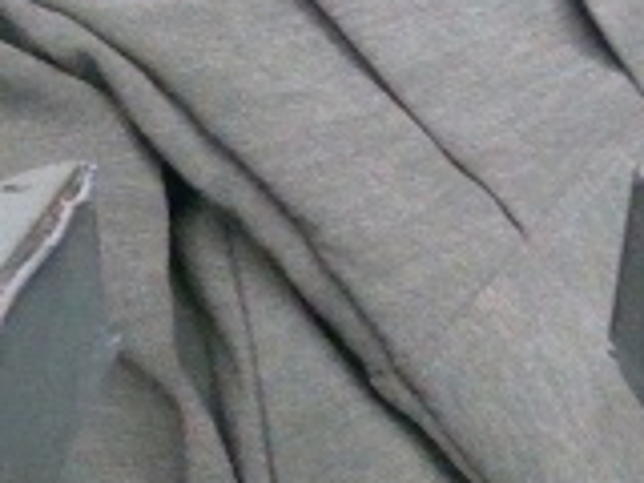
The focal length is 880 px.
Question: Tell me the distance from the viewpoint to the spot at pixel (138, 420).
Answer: ~6.3in

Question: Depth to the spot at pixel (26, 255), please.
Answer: ~3.4in

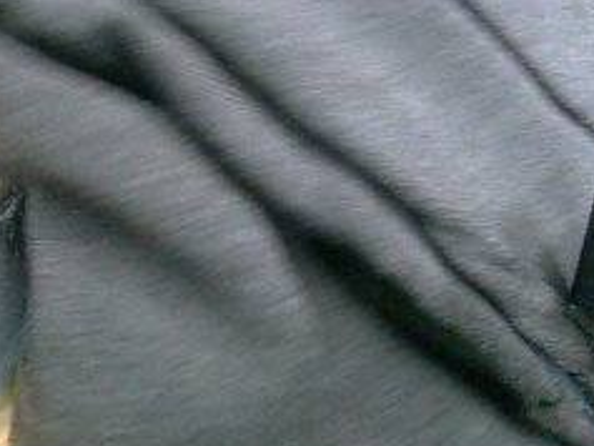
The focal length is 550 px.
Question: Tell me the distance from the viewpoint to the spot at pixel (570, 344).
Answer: ~4.0in

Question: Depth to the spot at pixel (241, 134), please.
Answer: ~3.8in

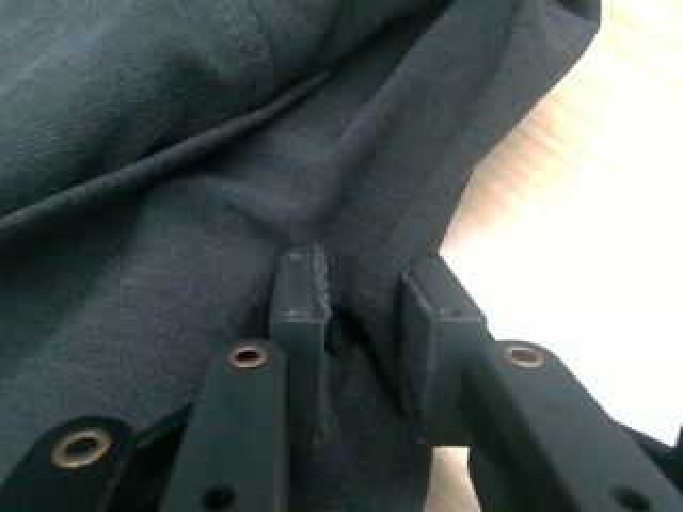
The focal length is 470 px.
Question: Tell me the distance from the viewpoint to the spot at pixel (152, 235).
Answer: ~4.0in

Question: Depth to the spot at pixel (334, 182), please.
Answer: ~4.0in

